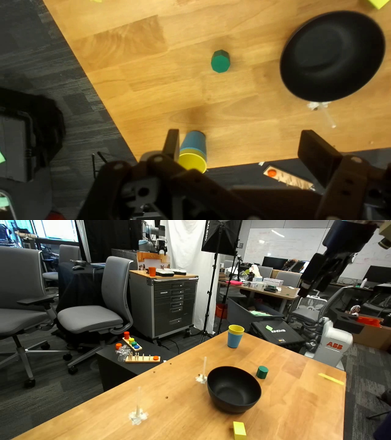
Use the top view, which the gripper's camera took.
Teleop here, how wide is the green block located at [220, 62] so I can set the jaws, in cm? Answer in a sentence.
The span of the green block located at [220, 62] from edge to edge is 3.9 centimeters.
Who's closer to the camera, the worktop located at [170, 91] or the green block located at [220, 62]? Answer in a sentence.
Comparing the worktop located at [170, 91] with the green block located at [220, 62], the nearer to the camera is the green block.
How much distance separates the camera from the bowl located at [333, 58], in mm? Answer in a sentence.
The estimated depth of the bowl located at [333, 58] from the camera is 463 millimeters.
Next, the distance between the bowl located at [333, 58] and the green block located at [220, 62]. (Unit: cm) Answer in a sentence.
Taking depth into account, the bowl located at [333, 58] and the green block located at [220, 62] are 23.4 centimeters apart.
